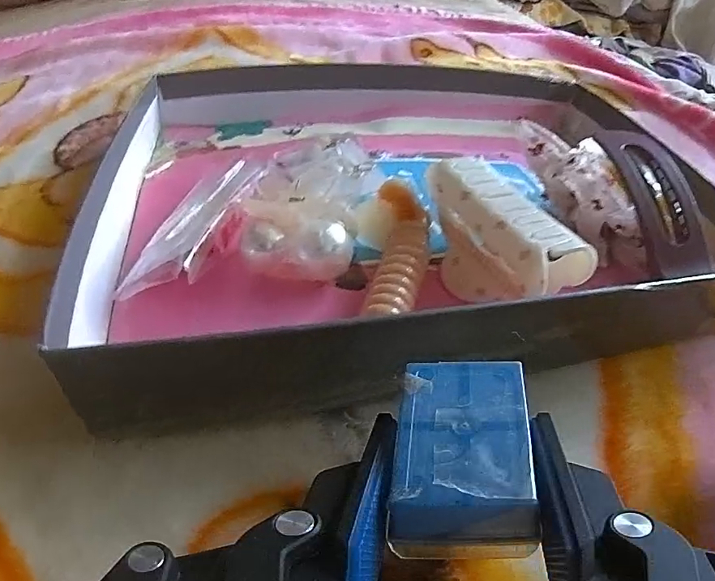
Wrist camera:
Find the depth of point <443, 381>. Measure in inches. 4.4
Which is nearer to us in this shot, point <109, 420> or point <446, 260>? point <109, 420>
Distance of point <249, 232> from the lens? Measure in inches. 7.2
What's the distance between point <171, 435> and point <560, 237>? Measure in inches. 5.6
